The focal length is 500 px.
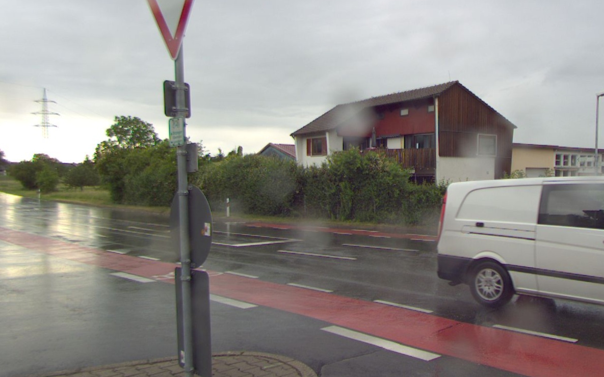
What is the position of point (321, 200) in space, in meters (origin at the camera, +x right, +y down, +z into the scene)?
(1.10, 0.66, 27.40)

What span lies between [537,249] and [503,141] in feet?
100

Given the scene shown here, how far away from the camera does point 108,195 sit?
49812 mm

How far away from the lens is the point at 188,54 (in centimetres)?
371

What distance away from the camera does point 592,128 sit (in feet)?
72.5

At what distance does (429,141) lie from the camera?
3403cm

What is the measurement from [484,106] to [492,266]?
1141 inches

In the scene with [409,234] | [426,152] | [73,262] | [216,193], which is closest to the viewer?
[409,234]

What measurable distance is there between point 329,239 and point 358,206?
2.56 m

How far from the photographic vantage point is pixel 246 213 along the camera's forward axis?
97.3ft

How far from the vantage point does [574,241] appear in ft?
19.9

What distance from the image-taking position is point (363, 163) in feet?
82.2

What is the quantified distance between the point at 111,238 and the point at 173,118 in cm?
4443

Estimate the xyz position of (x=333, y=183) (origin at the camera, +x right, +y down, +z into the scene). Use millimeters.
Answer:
(1733, -239, 26733)

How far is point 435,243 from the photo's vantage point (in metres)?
7.66

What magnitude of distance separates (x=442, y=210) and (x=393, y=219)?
0.99 m

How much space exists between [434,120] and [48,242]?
2298 centimetres

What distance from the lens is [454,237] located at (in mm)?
7390

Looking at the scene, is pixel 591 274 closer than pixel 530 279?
Yes

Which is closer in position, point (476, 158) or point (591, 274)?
point (591, 274)

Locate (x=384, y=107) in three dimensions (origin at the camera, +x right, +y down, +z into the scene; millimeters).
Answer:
(6156, -5809, 37249)

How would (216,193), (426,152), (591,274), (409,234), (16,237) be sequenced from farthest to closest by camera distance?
(216,193)
(426,152)
(16,237)
(409,234)
(591,274)

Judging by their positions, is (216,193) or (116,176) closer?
(216,193)
